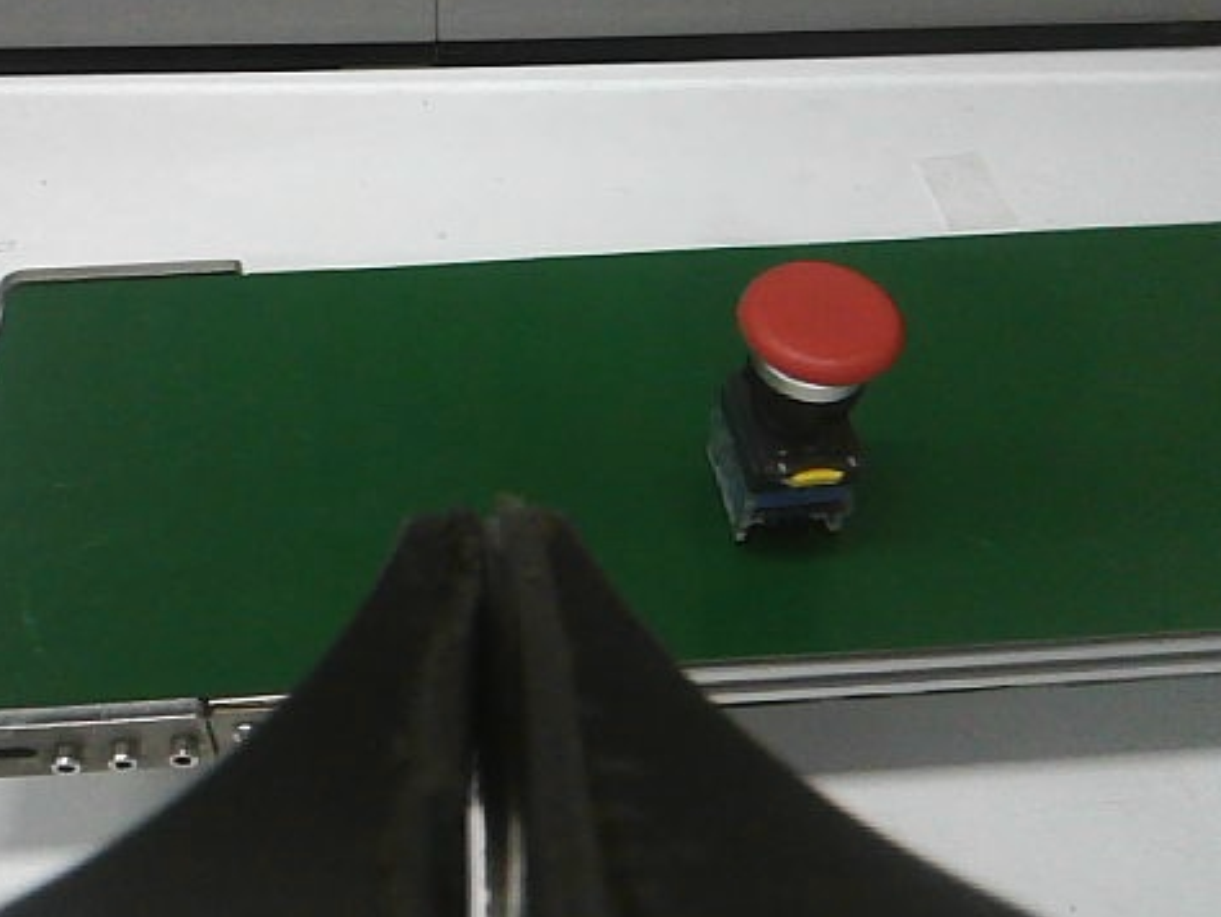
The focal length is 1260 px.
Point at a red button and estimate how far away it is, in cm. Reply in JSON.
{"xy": [815, 318], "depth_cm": 30.1}
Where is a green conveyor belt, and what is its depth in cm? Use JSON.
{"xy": [202, 459], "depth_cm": 36.5}
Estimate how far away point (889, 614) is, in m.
0.328
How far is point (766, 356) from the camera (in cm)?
30.1
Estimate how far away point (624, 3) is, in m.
0.588
